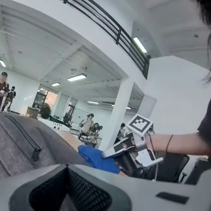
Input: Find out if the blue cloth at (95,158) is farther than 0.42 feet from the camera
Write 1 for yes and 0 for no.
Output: 1
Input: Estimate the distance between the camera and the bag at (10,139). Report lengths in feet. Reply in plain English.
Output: Depth: 0.4 feet.
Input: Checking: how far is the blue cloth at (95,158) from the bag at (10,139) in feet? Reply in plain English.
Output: Looks like 0.9 feet.
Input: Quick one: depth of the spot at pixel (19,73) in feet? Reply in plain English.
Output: I'd say 11.8 feet.
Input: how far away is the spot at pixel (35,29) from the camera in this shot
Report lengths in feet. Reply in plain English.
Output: It's about 5.6 feet away.
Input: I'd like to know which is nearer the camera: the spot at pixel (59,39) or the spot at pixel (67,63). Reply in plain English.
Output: It's the spot at pixel (59,39).
